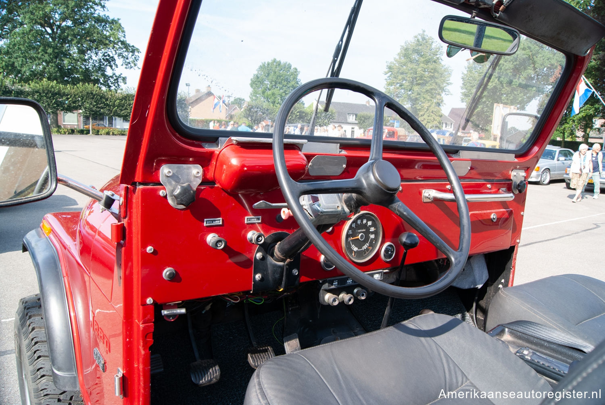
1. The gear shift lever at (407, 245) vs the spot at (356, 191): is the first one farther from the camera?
yes
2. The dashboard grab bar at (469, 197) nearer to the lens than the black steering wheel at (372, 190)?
no
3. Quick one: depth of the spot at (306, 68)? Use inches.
The depth is 44.6 in.
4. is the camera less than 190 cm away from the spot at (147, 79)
yes
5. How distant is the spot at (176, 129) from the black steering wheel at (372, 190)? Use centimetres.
Roughly 41.1 cm.
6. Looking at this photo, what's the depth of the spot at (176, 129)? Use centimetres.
The depth is 99.0 cm.
